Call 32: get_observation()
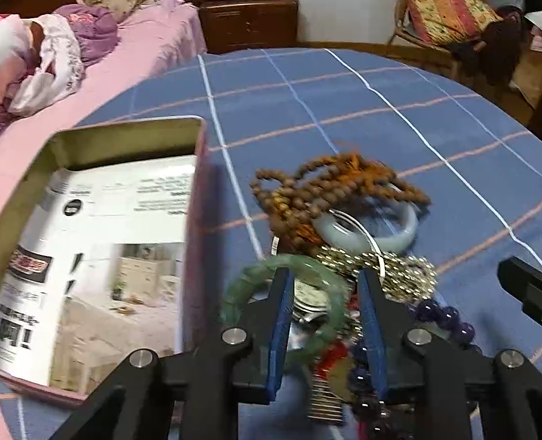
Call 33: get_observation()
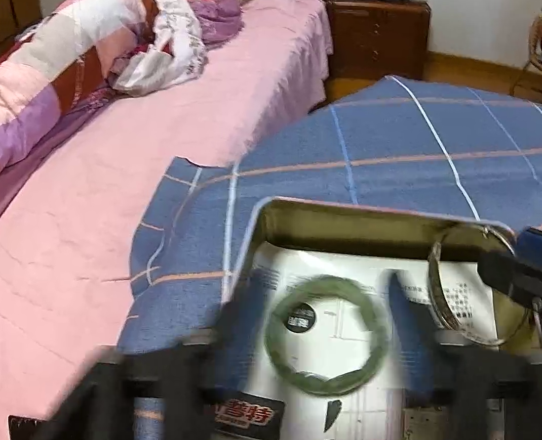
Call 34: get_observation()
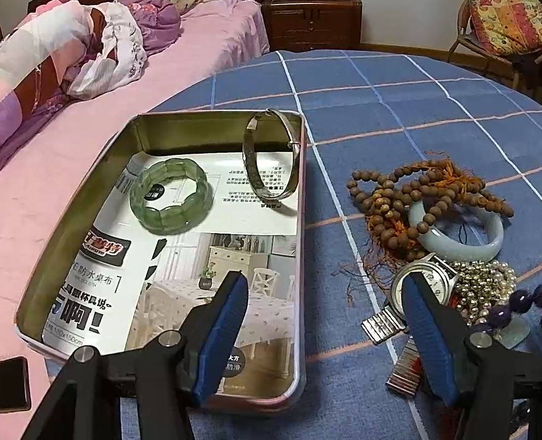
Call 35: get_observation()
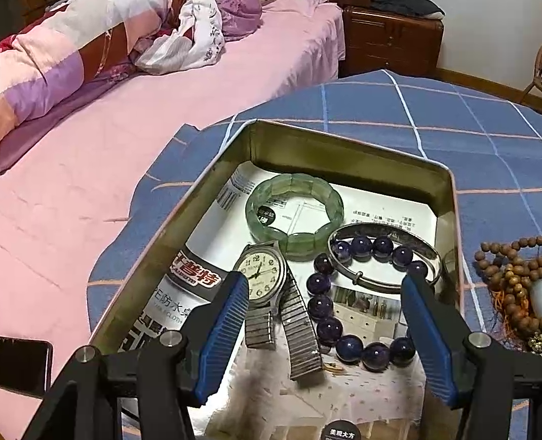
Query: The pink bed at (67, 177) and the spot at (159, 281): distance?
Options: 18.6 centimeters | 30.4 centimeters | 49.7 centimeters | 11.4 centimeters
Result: 49.7 centimeters
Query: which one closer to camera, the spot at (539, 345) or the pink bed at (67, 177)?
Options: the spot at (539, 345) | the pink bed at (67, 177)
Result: the spot at (539, 345)
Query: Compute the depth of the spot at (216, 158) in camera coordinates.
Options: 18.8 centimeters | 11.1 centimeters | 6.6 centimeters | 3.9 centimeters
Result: 18.8 centimeters
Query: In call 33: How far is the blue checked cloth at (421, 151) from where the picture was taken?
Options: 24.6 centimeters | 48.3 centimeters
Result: 24.6 centimeters
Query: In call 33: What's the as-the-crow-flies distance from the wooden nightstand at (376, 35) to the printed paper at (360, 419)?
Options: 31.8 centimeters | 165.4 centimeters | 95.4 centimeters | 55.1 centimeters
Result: 165.4 centimeters
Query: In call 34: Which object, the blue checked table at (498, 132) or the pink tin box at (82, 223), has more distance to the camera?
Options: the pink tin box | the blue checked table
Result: the blue checked table
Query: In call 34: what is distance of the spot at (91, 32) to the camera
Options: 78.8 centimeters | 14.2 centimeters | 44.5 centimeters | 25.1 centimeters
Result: 78.8 centimeters
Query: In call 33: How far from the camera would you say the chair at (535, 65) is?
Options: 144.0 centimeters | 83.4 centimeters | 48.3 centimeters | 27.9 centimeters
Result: 83.4 centimeters
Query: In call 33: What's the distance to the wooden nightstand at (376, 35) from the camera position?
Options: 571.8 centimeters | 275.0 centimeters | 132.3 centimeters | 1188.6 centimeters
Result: 132.3 centimeters
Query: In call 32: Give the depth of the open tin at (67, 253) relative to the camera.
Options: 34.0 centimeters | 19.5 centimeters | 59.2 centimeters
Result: 19.5 centimeters
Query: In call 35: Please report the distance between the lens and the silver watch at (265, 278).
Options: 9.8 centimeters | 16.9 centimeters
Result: 16.9 centimeters
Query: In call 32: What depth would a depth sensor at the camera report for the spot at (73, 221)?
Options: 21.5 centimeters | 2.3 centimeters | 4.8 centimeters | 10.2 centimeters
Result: 21.5 centimeters
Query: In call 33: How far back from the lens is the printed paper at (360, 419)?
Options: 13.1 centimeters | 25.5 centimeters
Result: 13.1 centimeters
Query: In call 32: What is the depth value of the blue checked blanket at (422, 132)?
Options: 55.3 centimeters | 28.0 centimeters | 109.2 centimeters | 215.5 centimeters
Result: 28.0 centimeters
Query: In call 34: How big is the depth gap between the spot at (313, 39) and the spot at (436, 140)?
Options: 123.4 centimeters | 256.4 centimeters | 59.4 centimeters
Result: 123.4 centimeters
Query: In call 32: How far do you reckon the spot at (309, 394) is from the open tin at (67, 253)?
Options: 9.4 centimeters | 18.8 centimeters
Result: 18.8 centimeters
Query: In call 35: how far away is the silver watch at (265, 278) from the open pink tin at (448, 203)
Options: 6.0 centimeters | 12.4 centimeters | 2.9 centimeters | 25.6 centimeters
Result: 12.4 centimeters
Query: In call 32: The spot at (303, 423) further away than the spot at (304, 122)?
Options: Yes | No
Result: No
